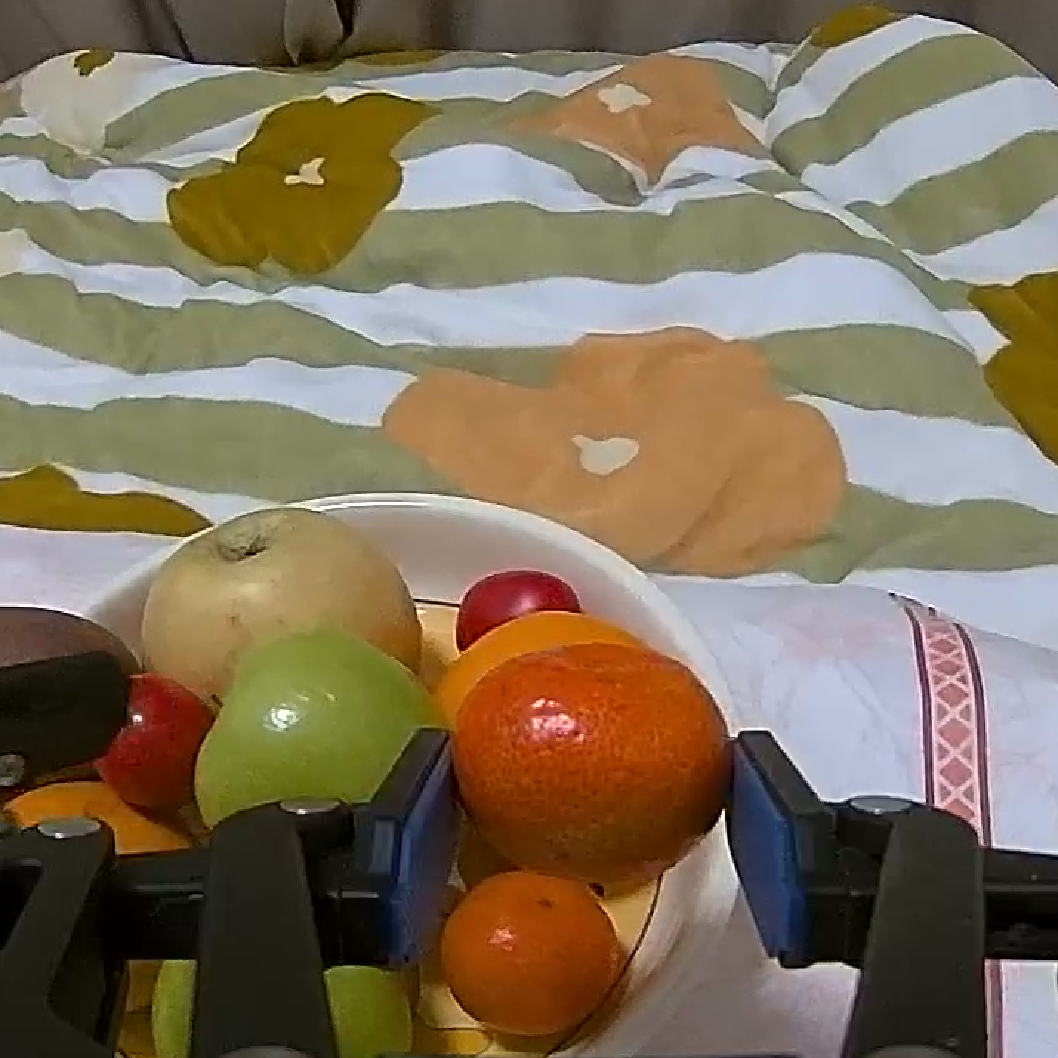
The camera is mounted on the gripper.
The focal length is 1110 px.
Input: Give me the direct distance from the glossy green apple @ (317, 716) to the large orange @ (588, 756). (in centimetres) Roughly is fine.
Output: 9 centimetres
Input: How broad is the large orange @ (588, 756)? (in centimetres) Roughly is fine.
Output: 3 centimetres
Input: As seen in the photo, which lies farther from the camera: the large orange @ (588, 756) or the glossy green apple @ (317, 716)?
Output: the glossy green apple
